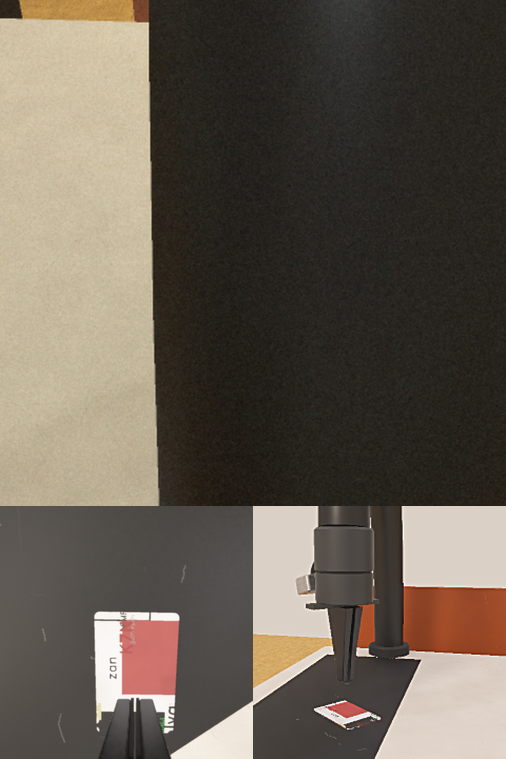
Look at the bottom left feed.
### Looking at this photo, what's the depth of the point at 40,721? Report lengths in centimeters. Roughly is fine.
About 18 centimeters from the camera.

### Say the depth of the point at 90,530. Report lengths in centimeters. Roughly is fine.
Maybe 15 centimeters.

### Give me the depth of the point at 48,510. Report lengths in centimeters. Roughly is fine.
The depth is 15 centimeters.

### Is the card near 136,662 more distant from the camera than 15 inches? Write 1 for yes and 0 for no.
0

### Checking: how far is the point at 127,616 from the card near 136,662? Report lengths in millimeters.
Close to 32 millimeters.

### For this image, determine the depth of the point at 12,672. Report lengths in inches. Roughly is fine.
Approximately 7 inches.

